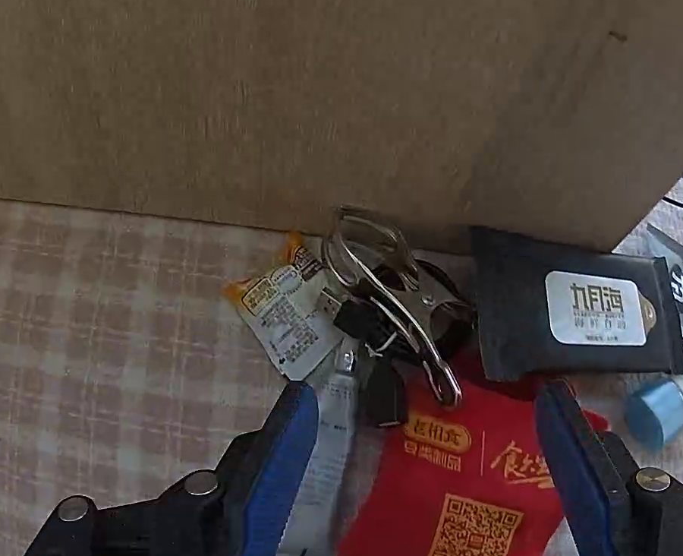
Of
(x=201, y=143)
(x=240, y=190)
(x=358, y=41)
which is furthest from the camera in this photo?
(x=240, y=190)

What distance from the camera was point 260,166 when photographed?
6.73 inches

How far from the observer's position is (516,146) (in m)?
0.157

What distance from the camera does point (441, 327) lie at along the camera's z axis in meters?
0.208

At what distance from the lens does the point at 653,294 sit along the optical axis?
8.45 inches

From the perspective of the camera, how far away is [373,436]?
0.205m

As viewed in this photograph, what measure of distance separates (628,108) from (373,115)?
9.2cm

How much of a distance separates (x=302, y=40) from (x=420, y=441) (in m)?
0.156

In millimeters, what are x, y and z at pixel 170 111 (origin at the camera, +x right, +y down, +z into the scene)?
(-61, -56, 146)

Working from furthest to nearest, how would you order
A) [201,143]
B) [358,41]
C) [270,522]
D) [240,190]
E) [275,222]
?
1. [275,222]
2. [240,190]
3. [201,143]
4. [358,41]
5. [270,522]

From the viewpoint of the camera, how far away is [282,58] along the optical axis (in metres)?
0.129

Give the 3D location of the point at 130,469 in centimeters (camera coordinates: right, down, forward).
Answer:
(-9.9, 8.5, 18.4)

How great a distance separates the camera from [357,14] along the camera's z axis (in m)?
0.115

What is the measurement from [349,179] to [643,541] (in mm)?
154

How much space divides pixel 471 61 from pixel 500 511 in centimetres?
16.7

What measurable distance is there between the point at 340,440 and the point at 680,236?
275mm

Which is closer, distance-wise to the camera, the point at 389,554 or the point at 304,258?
the point at 389,554

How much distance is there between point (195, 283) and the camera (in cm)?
21.6

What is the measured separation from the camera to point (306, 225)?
206mm

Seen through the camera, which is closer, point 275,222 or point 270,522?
point 270,522

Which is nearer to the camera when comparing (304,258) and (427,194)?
(427,194)

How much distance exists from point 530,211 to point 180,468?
0.635 ft

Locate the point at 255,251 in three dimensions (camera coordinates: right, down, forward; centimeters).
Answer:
(-4.2, -1.2, 22.4)
